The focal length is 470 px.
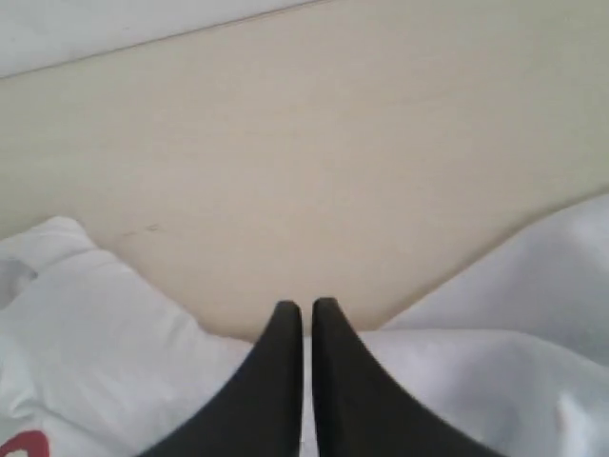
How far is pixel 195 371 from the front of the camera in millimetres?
258

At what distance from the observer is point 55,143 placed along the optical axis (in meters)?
0.34

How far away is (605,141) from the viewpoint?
0.583ft

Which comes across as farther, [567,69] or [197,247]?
[197,247]

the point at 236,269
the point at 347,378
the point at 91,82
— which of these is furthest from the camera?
the point at 91,82

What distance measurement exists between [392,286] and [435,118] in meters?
0.08

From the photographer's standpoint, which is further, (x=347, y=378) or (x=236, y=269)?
(x=236, y=269)

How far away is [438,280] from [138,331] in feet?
0.59

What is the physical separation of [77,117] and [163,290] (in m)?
0.15

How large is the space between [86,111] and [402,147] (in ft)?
0.75

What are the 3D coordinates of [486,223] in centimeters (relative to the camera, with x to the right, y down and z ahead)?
(7.6, 0.6, 19.5)

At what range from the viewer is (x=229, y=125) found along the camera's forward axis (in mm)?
265

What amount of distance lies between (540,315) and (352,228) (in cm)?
8.5

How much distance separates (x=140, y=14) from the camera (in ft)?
0.95

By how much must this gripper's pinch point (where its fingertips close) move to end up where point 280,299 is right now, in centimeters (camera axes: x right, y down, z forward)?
(-1.1, 1.4, 11.8)

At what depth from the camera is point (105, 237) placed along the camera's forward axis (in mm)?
304

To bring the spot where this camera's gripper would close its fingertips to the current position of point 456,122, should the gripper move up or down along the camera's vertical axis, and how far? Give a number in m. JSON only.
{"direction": "up", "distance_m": 0.070}

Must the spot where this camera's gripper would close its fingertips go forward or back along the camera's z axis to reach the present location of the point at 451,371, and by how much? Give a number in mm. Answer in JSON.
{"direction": "forward", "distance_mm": 72}

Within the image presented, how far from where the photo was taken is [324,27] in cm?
24.1

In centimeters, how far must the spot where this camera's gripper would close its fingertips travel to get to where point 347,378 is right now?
4.2

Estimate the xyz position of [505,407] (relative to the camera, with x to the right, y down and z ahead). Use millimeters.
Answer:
(78, 76, 182)

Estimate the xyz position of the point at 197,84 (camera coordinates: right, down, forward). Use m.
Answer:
(-0.063, -0.074, 0.280)

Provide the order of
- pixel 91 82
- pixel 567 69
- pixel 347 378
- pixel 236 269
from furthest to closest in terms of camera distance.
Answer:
pixel 91 82 → pixel 236 269 → pixel 567 69 → pixel 347 378

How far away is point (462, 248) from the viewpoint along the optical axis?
198mm

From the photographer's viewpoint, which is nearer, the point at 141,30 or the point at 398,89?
the point at 398,89

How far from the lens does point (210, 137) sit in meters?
0.27

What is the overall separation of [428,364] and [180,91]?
20.6cm
